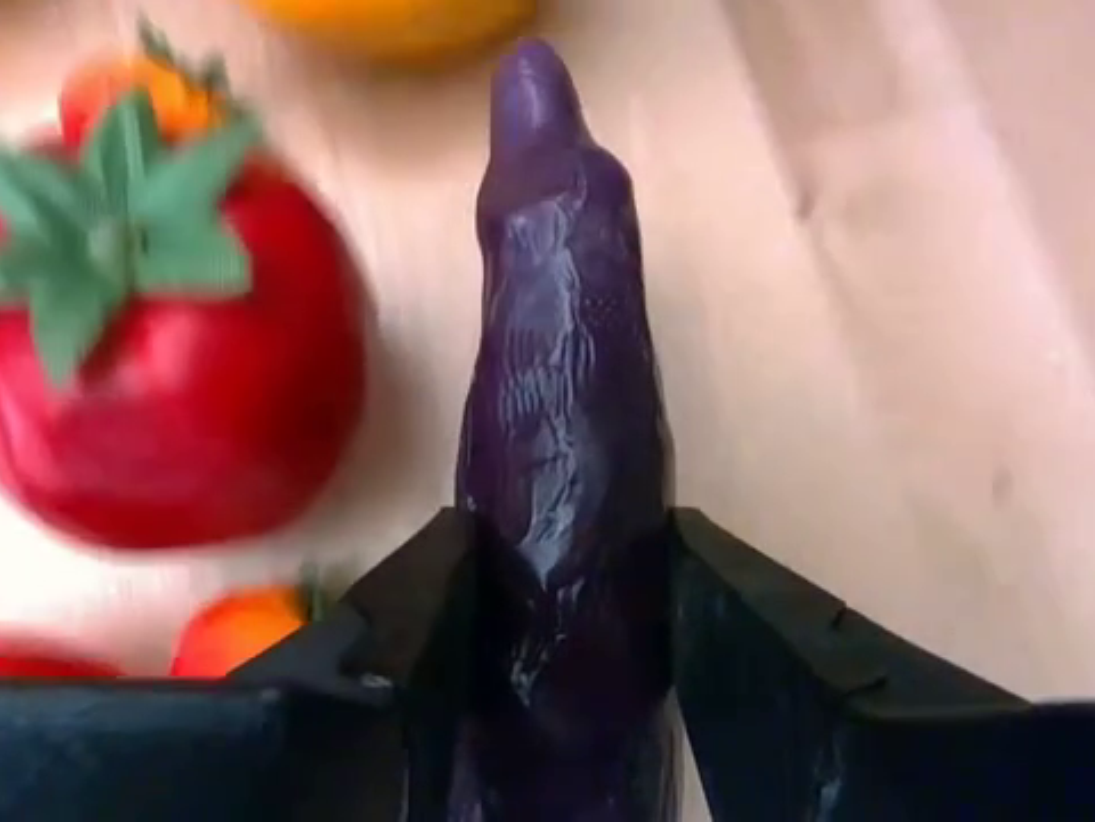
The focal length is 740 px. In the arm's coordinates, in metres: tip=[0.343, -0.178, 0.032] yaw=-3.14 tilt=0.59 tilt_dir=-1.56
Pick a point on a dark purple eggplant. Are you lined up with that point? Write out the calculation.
Dark purple eggplant: at (569, 740)
Where the gripper would land: (556, 548)
Gap right in the image ≈ -0.001 m
Gap up in the image ≈ -0.025 m
Image right, in the arm's axes = (cos(yaw), sin(yaw)) = (cos(-3.14), sin(-3.14)) = (-1.000, -0.002)
Image up, in the arm's axes = (-sin(yaw), cos(yaw)) = (0.002, -1.000)
Move = gap right · image right + gap up · image up = -0.001 · (-1.000, -0.002) + (-0.025) · (0.002, -1.000) = (0.001, 0.025) m
Target = tip + move = (0.343, -0.178) + (0.001, 0.025) = (0.344, -0.153) m
Distance to move = √(0.001² + 0.025²) = 0.025 m
Lined up (within 0.02 m)? 0.025 ≥ 0.02, so no
